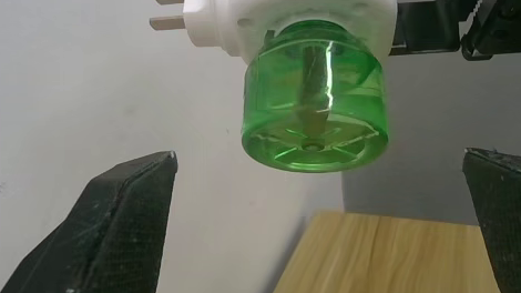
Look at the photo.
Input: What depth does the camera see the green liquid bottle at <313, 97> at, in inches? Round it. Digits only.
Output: 4
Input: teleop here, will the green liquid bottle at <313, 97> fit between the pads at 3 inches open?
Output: yes
